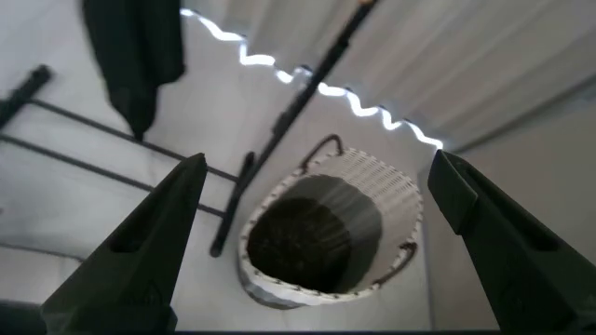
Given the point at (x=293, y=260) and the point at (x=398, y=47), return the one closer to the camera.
the point at (x=293, y=260)
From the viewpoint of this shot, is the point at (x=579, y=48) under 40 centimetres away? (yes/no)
no
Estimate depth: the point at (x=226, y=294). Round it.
91 centimetres
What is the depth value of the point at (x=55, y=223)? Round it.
81 centimetres
